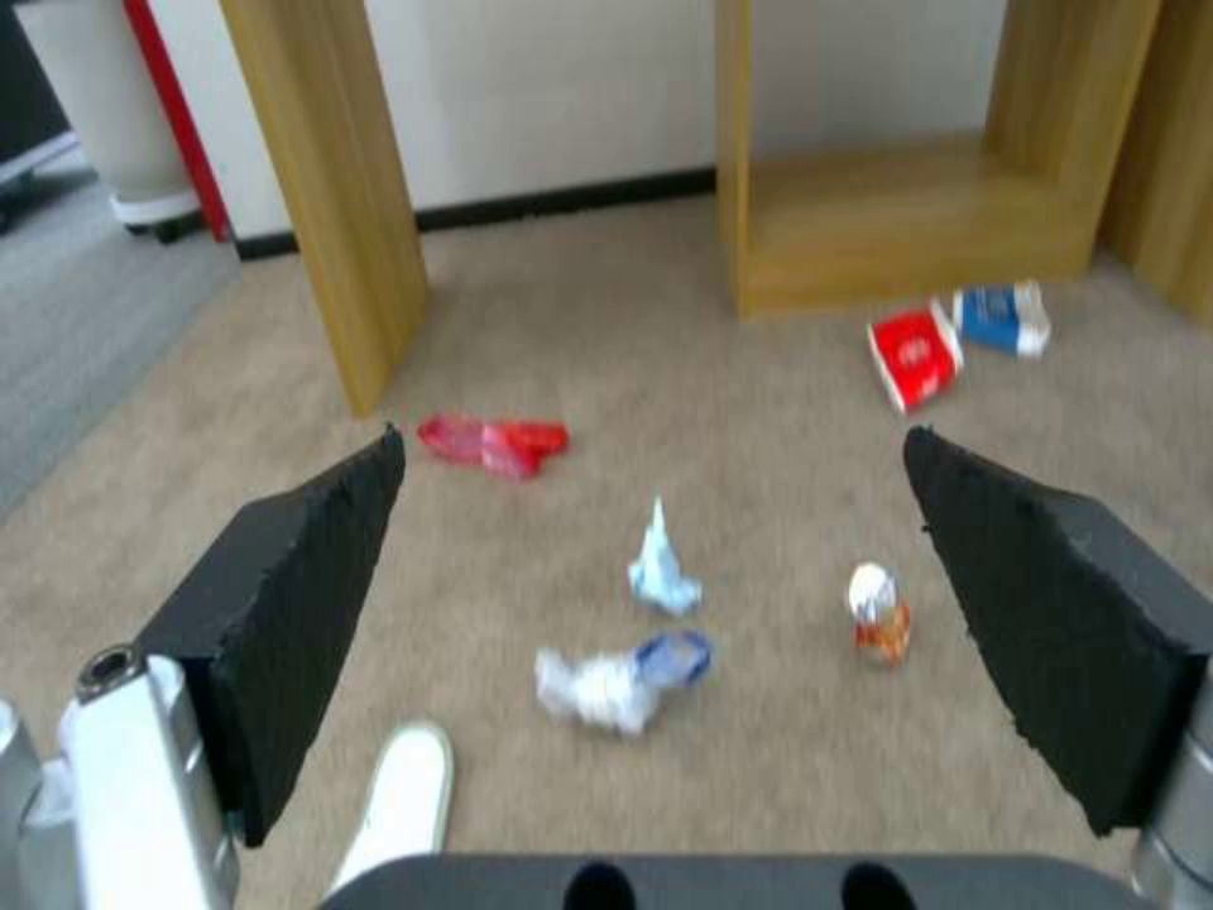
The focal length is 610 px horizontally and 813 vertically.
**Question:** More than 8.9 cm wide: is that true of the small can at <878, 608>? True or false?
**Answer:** false

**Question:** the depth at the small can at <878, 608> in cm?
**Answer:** about 60 cm

